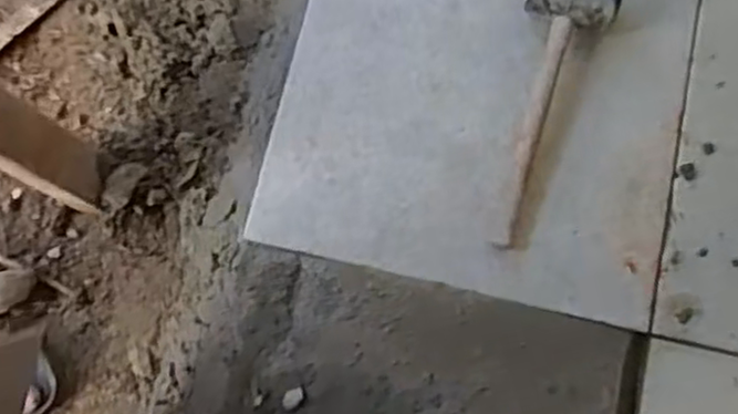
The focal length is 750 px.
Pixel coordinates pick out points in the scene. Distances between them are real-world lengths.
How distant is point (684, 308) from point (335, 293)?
13.19 inches

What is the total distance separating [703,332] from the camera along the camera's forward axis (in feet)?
2.347

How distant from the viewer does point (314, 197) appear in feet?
2.467

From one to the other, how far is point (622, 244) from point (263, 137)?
14.78 inches

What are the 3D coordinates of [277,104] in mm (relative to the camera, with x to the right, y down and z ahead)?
(-95, -106, 782)

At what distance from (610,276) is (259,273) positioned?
342mm

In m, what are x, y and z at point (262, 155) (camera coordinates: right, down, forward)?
(-0.109, -0.053, 0.776)

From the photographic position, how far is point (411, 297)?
729 millimetres

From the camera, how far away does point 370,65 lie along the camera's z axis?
785mm

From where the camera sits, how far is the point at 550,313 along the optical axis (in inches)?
28.48

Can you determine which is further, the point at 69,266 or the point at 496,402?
the point at 69,266

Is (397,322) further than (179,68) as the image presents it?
No

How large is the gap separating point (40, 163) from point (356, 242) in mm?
303

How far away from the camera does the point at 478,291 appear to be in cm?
72.7

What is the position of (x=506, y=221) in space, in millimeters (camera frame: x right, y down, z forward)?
(134, 15, 735)

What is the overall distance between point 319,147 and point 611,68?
1.012 feet

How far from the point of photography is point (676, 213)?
74.1 cm

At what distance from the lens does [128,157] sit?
0.835m

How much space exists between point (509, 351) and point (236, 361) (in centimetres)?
26.0

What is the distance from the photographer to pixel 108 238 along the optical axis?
82.1 cm

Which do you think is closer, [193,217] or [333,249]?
[333,249]
